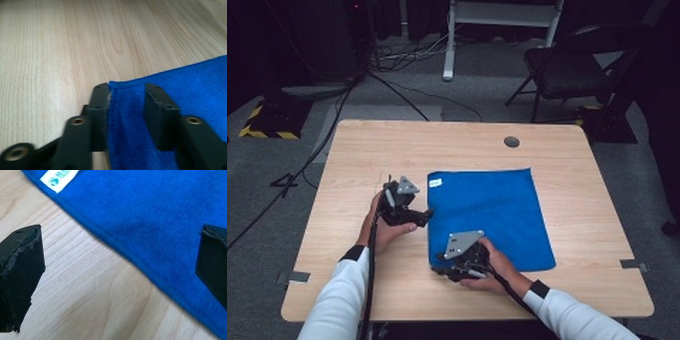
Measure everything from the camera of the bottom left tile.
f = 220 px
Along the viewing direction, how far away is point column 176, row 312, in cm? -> roughly 12.8 cm
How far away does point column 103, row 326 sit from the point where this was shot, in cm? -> roughly 12.3 cm
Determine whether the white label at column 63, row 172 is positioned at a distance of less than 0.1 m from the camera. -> no
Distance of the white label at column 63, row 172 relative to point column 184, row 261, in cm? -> roughly 11.7 cm
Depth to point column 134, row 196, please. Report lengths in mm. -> roughly 164 mm
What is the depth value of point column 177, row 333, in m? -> roughly 0.123 m
